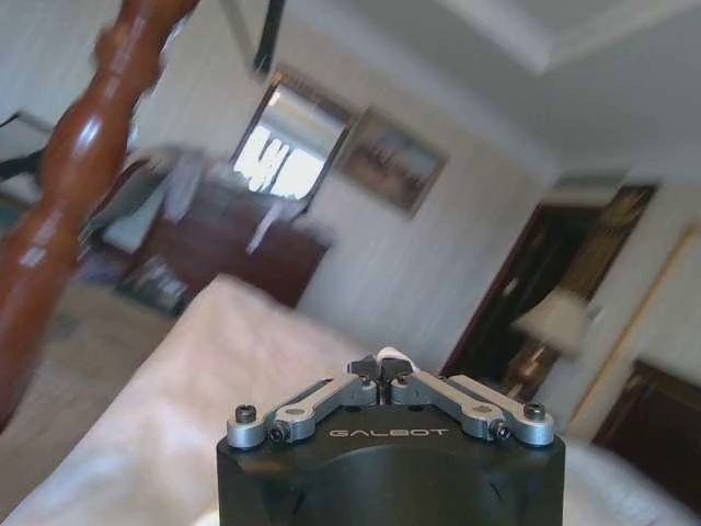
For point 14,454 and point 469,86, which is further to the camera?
point 469,86

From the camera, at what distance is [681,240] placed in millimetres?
2416

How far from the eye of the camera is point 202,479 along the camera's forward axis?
0.600m

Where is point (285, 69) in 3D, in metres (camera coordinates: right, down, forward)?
(-0.518, -1.532, 3.305)

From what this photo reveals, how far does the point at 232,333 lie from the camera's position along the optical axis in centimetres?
119.7

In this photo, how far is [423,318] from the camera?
390.9 cm

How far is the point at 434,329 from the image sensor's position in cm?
394.5

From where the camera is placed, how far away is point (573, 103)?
287.5cm

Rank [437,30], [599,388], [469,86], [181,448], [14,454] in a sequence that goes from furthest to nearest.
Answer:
[469,86] → [437,30] → [599,388] → [14,454] → [181,448]

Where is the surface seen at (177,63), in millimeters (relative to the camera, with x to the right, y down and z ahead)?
(-1301, -1532, 3189)

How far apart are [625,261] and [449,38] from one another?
1.861 m

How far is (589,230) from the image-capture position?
3310 millimetres

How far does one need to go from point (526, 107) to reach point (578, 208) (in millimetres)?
881

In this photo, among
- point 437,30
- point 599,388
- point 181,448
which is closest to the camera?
point 181,448

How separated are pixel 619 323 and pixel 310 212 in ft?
7.612

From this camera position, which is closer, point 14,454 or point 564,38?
point 14,454

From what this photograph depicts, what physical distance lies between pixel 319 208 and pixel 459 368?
1.892 metres

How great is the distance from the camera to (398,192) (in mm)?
3665

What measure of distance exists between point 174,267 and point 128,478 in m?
2.626

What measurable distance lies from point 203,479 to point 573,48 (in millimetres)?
2801

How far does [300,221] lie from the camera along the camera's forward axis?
316.4 cm

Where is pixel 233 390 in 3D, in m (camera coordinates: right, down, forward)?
(-0.243, 0.250, 0.882)

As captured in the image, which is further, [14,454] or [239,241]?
[239,241]
